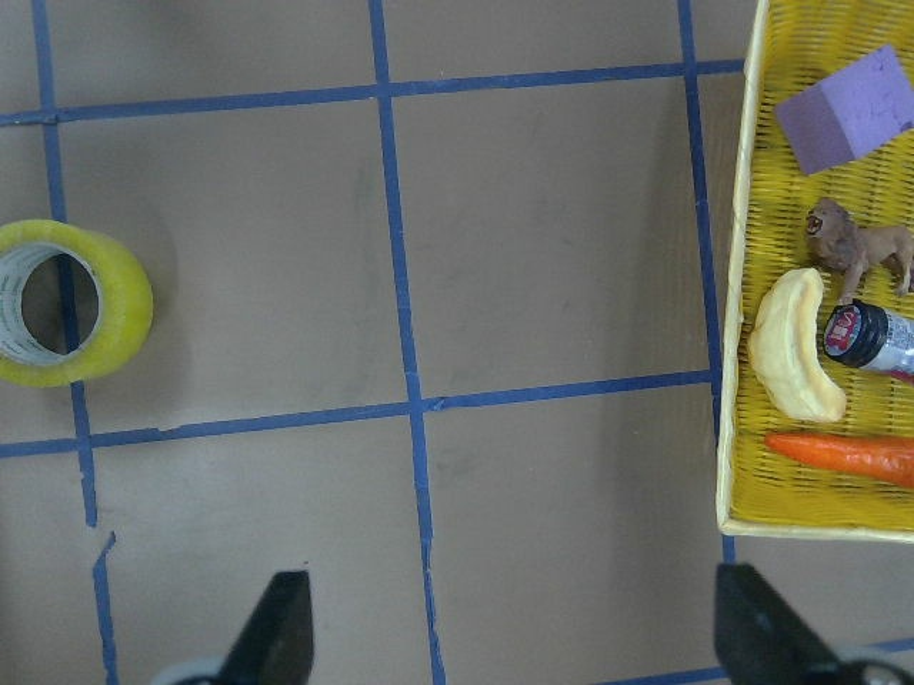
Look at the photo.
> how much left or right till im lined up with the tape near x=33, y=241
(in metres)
Left by 0.296 metres
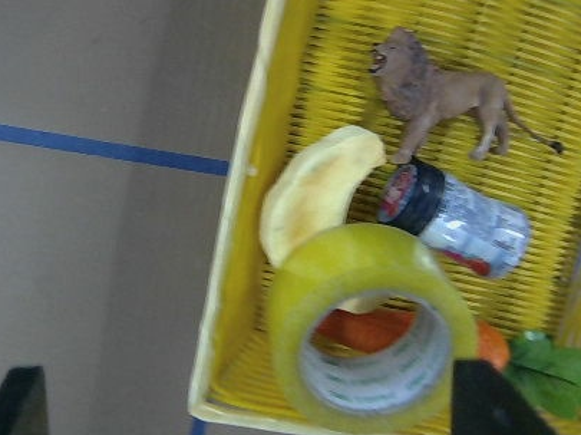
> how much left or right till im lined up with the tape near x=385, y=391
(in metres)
Right by 0.096 metres
